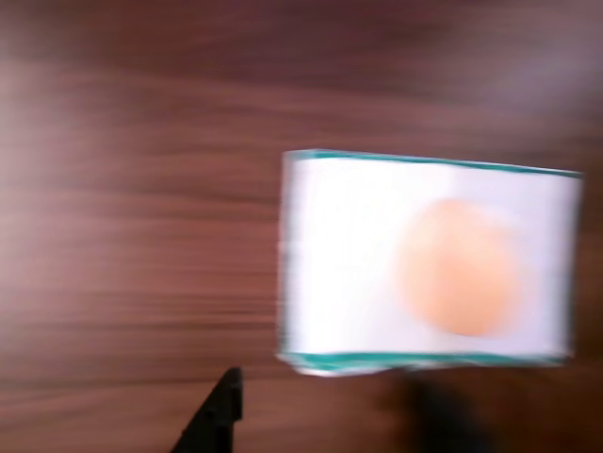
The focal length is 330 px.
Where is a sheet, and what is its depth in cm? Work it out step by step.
Location: (339, 264)
Edges: (419, 368), (433, 158)
Apparent span = sqrt((433 - 419)^2 + (368 - 158)^2) = 210 px
Physical span: about 13.8 cm
Distance = focal length * physical span / apparent span = 330 * 13.8 / 210 = 21.7 cm
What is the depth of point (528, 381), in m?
0.227
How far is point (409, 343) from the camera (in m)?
0.212
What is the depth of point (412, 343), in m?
0.213
